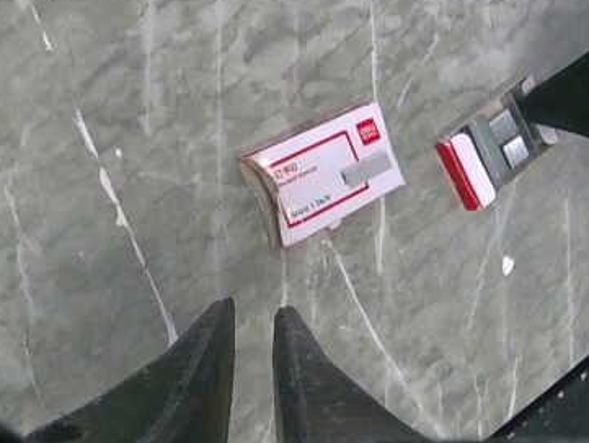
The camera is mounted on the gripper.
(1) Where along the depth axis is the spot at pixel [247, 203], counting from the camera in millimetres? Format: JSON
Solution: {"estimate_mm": 258}
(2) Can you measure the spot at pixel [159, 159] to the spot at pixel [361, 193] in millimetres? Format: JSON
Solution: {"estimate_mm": 86}
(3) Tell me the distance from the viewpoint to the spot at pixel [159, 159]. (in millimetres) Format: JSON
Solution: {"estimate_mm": 241}
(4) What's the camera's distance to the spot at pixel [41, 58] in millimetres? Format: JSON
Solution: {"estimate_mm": 222}
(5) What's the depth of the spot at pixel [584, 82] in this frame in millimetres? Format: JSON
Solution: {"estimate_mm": 295}
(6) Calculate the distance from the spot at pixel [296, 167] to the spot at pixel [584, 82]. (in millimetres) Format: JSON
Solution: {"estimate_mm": 143}
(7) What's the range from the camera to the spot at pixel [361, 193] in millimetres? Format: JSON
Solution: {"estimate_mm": 271}
